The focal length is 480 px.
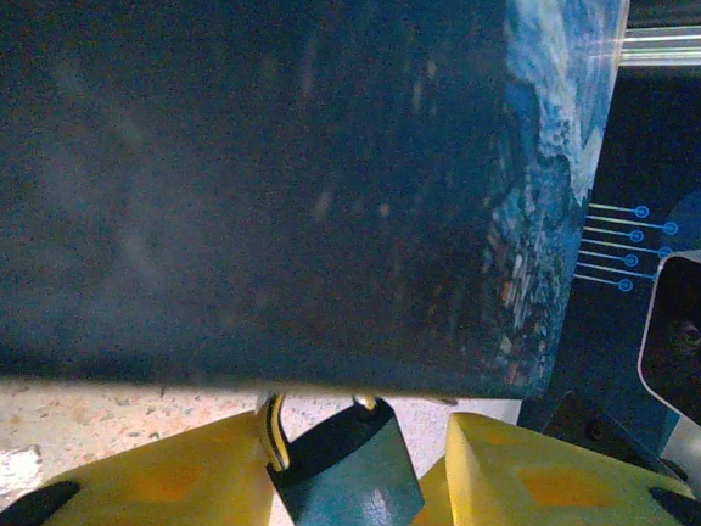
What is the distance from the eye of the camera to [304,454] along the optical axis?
3.39 inches

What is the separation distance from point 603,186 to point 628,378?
0.927 feet

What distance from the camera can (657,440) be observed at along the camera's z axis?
60.8cm

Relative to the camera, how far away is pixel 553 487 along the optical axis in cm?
6.8

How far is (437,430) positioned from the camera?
1.049 feet

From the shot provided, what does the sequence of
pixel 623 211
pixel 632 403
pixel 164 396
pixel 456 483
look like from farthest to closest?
pixel 623 211 → pixel 632 403 → pixel 164 396 → pixel 456 483

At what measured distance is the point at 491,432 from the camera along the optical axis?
79mm

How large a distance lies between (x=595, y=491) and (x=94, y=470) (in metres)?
0.069

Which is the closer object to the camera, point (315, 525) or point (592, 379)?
point (315, 525)

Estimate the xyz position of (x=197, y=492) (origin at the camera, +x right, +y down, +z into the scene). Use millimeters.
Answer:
(-20, 30, 62)

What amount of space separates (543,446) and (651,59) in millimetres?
832

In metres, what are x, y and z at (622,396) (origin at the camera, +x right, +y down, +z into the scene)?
(0.370, 0.181, 0.636)

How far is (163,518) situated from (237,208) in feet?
0.127

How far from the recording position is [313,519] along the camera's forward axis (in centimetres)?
8.5

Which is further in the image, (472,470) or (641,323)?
(641,323)

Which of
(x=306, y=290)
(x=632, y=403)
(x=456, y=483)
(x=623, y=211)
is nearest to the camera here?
(x=306, y=290)

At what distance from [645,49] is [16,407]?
870mm

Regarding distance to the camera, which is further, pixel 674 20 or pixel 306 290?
pixel 674 20

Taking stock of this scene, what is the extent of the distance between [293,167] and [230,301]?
1.7 cm

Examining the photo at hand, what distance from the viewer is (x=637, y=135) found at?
705 mm

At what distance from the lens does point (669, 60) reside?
27.34 inches

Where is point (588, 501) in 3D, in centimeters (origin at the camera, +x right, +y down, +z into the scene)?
(3.2, 3.2, 6.2)

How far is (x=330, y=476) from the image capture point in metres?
0.084
